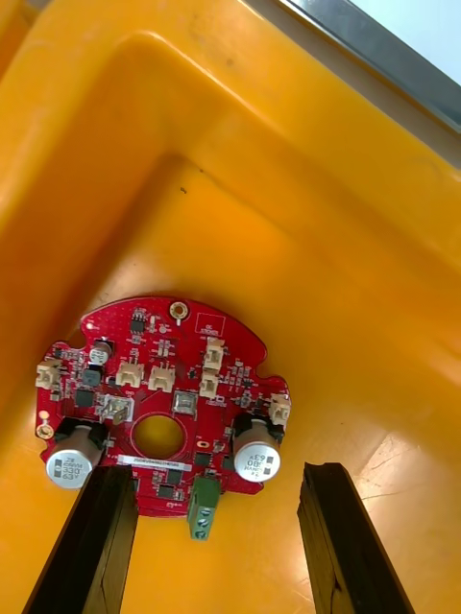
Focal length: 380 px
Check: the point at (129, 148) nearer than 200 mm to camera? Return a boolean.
True
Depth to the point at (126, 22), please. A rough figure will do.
71 mm
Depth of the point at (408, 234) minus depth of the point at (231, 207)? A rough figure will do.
-57 mm
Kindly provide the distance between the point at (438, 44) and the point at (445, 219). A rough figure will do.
96 mm
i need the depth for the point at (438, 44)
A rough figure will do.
133 mm
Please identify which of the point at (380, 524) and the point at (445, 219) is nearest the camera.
The point at (445, 219)
